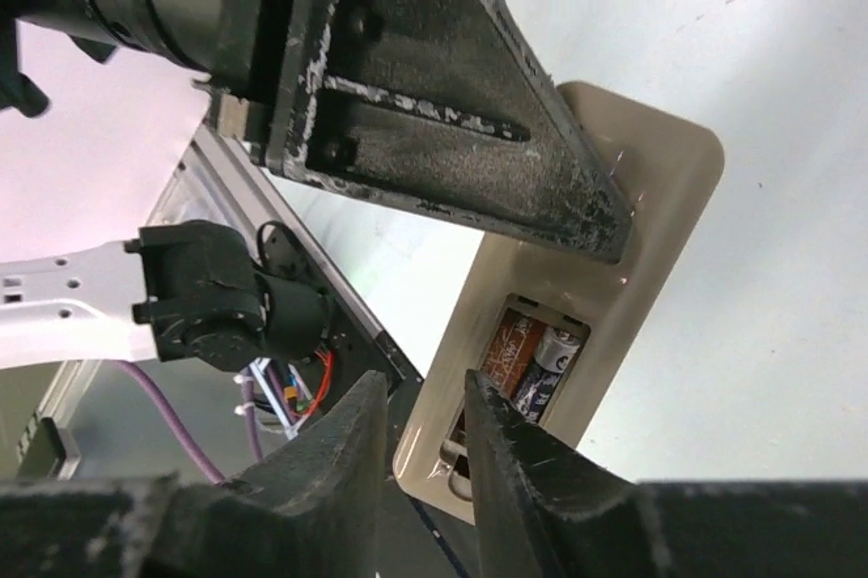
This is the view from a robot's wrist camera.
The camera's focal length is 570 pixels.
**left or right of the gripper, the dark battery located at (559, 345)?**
right

